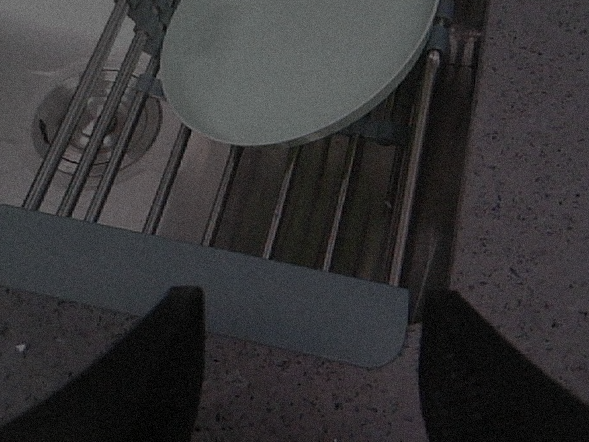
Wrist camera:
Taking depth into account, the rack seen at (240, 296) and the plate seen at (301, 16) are 21.4 cm apart.
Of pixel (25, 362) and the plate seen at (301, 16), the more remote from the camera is the plate seen at (301, 16).
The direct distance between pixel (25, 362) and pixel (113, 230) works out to 6.5 cm.
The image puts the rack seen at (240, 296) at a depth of 27.8 cm.
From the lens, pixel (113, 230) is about 29.7 cm away.
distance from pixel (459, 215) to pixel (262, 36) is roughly 19.8 cm
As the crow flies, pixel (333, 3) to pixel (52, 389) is 27.9 cm.
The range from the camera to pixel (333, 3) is 40.4 cm.
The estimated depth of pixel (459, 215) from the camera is 28.4 cm.
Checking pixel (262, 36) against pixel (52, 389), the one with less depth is pixel (52, 389).
